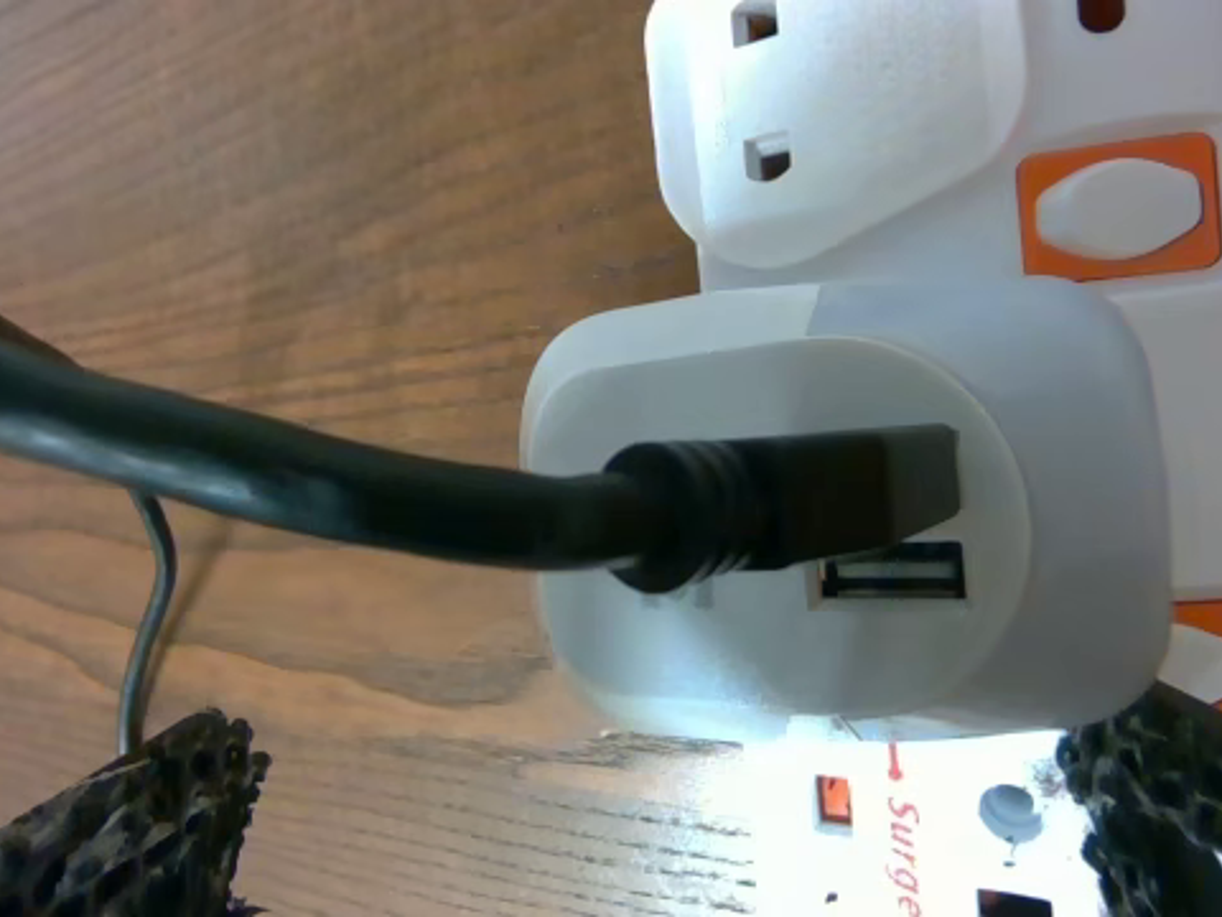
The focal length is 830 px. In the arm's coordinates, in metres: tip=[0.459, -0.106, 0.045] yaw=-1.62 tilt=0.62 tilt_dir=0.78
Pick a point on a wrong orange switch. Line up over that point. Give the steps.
Wrong orange switch: at (1118, 210)
Spot straight below the gripper: (625, 757)
Error right in the picture: about 0.049 m
Error up in the picture: about 0.063 m
Picture right, in the arm's axes = (cos(yaw), sin(yaw)) = (cos(-1.62), sin(-1.62)) = (-0.049, -0.999)
Picture up, in the arm's axes = (-sin(yaw), cos(yaw)) = (0.999, -0.049)
Move = error right * picture right + error up * picture up = 0.049 * (-0.049, -0.999) + 0.063 * (0.999, -0.049) = (0.061, -0.052) m
Target = tip + move = (0.459, -0.106) + (0.061, -0.052) = (0.520, -0.158) m
Length of the move = sqrt(0.061^2 + (-0.052)^2) = 0.080 m
Lined up already (within 0.02 m)? 0.080 >= 0.02, so no
